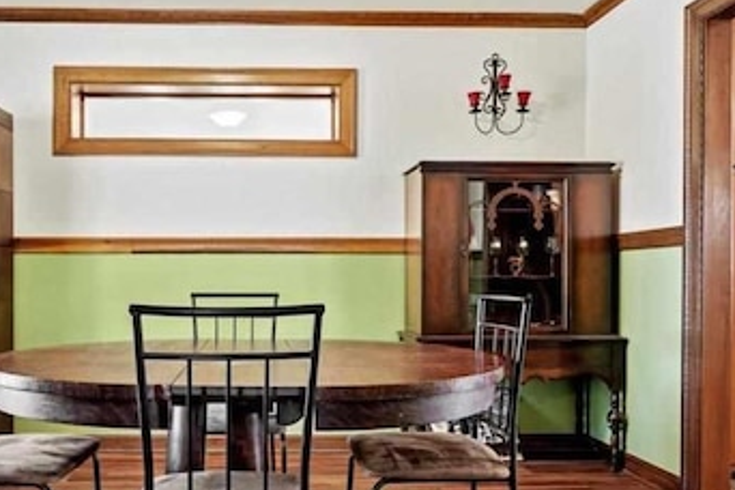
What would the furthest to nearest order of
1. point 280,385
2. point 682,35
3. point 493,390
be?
point 682,35, point 493,390, point 280,385

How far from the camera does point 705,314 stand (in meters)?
3.48

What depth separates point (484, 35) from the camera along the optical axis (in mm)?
4556

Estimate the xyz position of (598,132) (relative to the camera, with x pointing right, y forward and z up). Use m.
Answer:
(1.24, 4.50, 0.61)

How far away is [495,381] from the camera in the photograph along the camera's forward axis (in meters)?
2.06

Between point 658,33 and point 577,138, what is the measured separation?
85 centimetres

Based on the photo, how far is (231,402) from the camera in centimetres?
169

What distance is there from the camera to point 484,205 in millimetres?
4128

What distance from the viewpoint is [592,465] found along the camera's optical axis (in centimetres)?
411

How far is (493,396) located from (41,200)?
3.02 meters

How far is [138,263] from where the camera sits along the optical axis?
4185 millimetres

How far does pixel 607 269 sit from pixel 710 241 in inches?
29.8

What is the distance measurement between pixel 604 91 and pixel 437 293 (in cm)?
147

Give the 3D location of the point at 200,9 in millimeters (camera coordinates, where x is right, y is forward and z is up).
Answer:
(-921, 4243, 1293)

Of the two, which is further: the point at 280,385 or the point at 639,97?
the point at 639,97

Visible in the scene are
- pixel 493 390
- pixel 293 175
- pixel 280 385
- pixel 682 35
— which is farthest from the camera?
pixel 293 175

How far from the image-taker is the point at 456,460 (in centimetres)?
222

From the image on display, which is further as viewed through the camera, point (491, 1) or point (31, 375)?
point (491, 1)

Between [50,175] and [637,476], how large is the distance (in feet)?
11.1

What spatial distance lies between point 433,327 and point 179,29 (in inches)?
84.3

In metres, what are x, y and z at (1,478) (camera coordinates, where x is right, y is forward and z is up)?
(-0.97, 1.93, -0.62)

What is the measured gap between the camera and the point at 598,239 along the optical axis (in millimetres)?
4201
